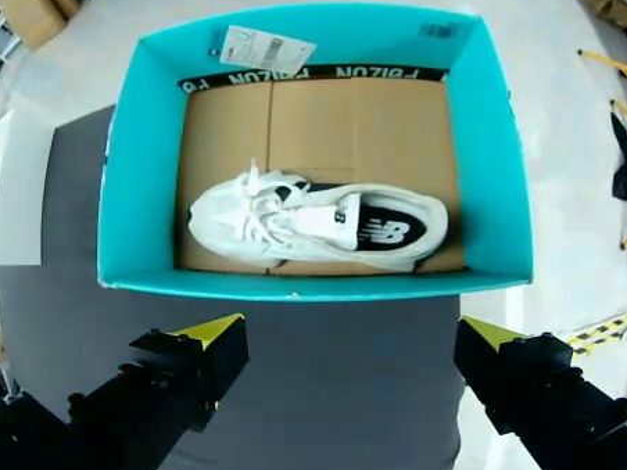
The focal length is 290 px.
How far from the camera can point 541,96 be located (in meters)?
1.070

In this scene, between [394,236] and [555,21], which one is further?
[555,21]

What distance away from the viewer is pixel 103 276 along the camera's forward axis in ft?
0.779

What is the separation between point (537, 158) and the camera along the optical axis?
1063 mm

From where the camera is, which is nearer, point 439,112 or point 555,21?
point 439,112

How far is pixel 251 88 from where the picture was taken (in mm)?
387

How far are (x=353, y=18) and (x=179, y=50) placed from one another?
8.54 inches

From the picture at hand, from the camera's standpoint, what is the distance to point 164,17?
53.22 inches

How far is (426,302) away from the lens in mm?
352

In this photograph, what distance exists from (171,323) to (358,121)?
39.3cm

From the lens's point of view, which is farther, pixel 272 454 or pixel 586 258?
pixel 586 258

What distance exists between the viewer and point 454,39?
259 mm

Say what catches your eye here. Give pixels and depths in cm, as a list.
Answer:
- white shoe (316, 223): 26.7 cm
- paper tag (264, 50): 30.9 cm

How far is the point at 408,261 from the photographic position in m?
0.302

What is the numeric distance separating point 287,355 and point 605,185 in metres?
1.784

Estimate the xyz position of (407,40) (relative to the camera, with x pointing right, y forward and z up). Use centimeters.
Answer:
(10.4, 27.8, 22.9)

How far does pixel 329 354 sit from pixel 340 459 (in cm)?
18.7

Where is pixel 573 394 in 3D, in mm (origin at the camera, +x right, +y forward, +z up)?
(61, 42, -41)
